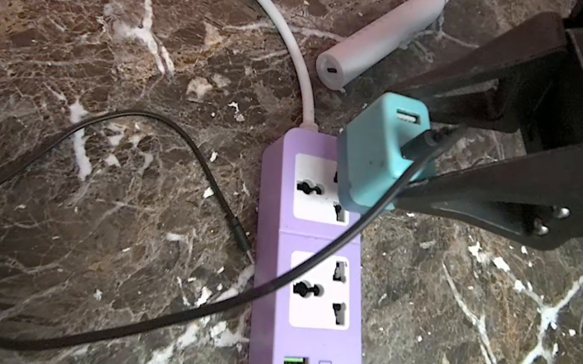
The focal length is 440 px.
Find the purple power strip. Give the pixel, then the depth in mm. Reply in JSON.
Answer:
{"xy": [311, 292], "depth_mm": 224}

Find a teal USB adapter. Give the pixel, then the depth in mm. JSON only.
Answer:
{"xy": [378, 154], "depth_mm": 191}

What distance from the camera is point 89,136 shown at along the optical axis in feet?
0.747

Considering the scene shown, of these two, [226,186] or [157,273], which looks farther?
[226,186]

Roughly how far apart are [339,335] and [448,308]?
0.108 meters

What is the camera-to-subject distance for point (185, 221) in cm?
23.8

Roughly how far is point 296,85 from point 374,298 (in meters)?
0.135

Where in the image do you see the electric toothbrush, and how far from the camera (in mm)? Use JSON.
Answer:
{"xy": [392, 26], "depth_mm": 311}

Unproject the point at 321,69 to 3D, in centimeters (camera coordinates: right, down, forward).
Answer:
(2.0, -7.1, 29.4)

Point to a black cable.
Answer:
[19, 166]

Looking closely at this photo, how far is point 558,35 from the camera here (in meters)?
0.176

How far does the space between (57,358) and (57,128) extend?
0.101m

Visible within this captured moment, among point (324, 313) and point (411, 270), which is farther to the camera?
point (411, 270)

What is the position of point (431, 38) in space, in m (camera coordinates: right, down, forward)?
(0.114, -0.111, 0.357)

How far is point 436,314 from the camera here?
0.291m

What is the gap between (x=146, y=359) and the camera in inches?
8.46

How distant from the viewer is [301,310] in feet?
0.718

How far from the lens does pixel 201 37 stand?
0.269 metres

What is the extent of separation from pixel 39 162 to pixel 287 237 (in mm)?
125

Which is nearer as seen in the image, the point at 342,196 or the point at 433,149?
the point at 433,149

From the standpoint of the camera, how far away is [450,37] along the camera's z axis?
36.7 cm
